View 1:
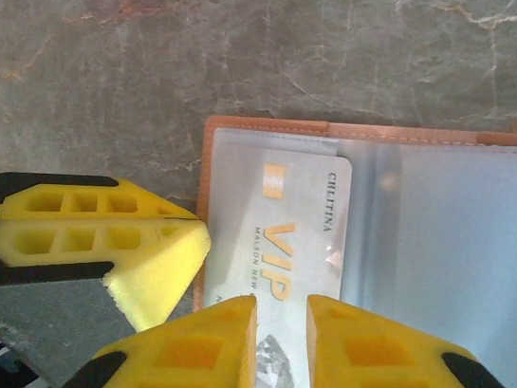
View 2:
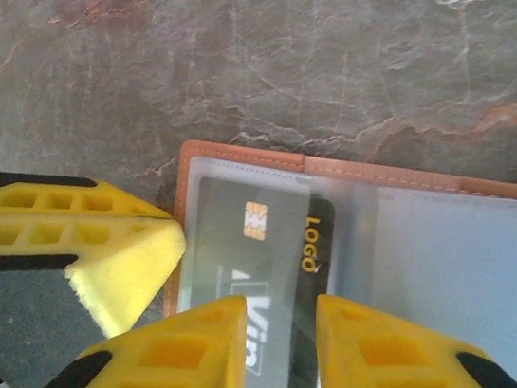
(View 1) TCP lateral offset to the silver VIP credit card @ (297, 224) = Right: 0.5 centimeters
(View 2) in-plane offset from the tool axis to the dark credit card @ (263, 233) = Left: 0.6 centimeters, up: 0.5 centimeters
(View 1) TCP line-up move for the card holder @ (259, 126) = Left: 0.9 centimeters, up: 2.7 centimeters
